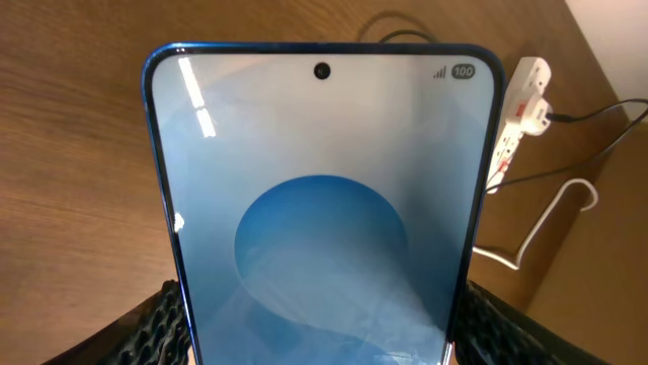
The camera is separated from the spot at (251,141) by 7.1 cm.
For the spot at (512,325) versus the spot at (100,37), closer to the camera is the spot at (512,325).
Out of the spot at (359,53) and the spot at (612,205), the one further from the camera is the spot at (612,205).
